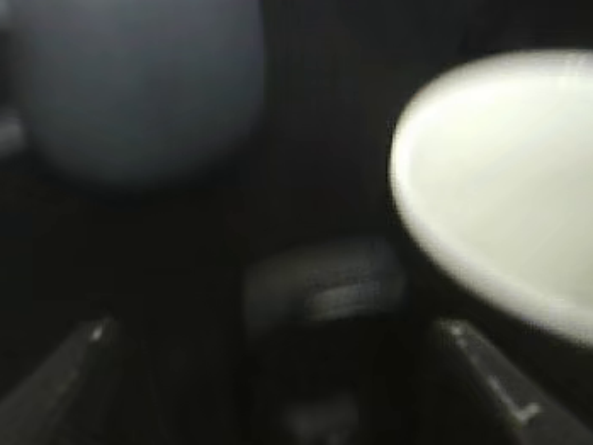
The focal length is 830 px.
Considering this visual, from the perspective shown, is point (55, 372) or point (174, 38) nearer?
point (55, 372)

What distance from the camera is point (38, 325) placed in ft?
0.737

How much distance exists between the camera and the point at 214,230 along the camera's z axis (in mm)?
255

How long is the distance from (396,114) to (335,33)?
0.064 m

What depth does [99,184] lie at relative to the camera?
10.63 inches

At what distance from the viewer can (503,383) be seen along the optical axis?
10.5 cm

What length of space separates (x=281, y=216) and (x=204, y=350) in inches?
2.24

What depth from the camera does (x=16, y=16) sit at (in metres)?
0.248

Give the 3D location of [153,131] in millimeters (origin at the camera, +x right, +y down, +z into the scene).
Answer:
(-45, -29, 261)

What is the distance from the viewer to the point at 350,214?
10.27 inches

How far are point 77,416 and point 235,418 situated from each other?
9.9 cm

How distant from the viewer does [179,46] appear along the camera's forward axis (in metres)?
0.248

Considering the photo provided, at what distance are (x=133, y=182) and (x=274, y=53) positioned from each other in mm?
97

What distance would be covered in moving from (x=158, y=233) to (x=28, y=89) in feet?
0.214

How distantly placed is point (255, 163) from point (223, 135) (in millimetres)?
15

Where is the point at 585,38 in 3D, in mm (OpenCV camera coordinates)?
(100, -64, 295)

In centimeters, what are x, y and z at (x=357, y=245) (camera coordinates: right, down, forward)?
(1.8, 0.7, 25.1)

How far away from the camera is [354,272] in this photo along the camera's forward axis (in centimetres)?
16.5

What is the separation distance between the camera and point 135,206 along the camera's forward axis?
0.861 ft
